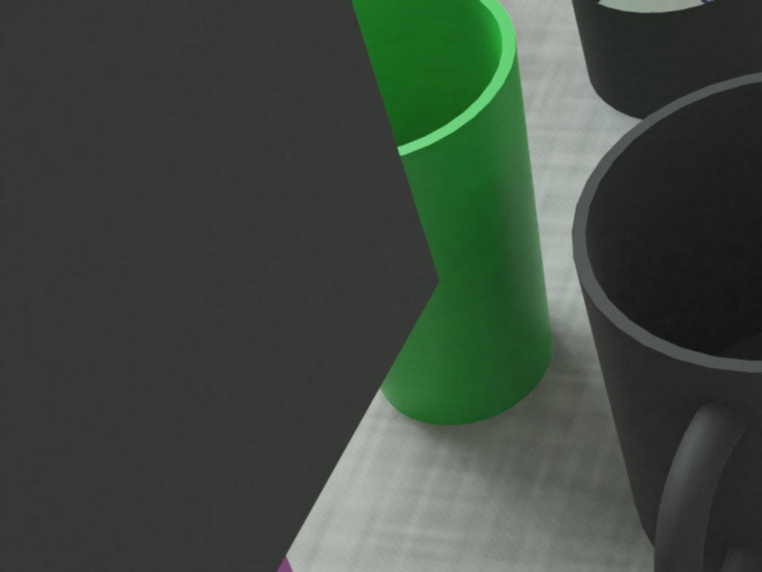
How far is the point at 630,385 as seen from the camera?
0.469 metres

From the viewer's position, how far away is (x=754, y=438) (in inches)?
17.87

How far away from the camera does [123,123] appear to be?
304mm

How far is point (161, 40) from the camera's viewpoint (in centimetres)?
30.9

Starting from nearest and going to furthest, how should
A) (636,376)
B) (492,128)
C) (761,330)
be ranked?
(636,376) < (492,128) < (761,330)

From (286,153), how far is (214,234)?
2.2cm

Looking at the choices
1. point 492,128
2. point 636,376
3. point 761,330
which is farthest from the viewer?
point 761,330

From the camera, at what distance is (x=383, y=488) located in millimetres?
553

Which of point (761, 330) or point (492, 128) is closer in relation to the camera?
point (492, 128)

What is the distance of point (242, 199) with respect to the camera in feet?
1.098

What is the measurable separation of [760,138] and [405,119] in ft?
0.304

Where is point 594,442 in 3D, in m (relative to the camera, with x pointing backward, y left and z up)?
(-0.547, -0.052, -0.038)

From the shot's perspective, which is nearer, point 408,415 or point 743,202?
point 743,202

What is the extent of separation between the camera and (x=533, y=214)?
21.00 inches

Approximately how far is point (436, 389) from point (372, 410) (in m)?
0.027

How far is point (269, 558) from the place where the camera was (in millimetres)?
359

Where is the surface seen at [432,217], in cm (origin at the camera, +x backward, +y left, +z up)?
(-50.2, -1.2, 1.5)

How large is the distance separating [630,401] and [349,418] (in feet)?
0.374

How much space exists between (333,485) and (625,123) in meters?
0.142

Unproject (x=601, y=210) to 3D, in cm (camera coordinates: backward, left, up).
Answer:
(-49.0, -4.8, 1.7)

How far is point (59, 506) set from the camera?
304 mm

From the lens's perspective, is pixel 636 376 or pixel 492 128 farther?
pixel 492 128

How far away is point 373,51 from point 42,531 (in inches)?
10.23
